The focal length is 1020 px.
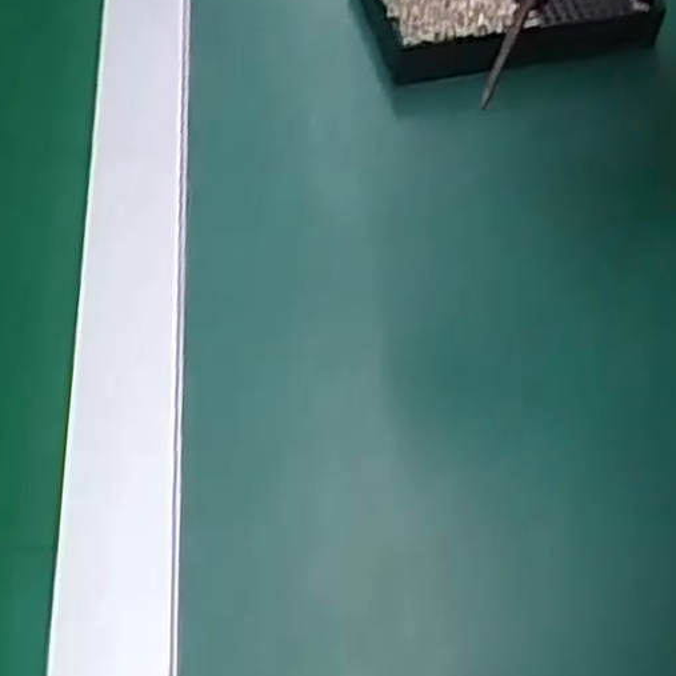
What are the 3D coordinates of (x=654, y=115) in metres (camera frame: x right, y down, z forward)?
(0.151, -0.107, 0.487)

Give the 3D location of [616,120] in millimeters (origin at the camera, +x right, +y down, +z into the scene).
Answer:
(134, -104, 487)

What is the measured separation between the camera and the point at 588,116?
19.26 inches

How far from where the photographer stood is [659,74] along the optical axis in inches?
19.48

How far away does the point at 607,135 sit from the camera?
1.605 feet

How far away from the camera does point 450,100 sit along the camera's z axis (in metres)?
0.486

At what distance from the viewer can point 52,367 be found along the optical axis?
507 millimetres

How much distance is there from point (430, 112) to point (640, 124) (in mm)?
101

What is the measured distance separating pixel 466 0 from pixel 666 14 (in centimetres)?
9.9

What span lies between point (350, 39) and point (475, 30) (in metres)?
0.059

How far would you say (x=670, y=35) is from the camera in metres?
0.496

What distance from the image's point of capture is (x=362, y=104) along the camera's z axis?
48.5cm

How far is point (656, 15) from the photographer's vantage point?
495 millimetres

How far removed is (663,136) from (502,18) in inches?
3.81

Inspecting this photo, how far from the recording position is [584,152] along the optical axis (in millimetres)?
492

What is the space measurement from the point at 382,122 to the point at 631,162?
0.406ft

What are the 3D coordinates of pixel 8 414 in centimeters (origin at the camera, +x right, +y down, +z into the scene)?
(-15.9, 3.7, 49.1)

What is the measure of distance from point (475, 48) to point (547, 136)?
0.179 ft
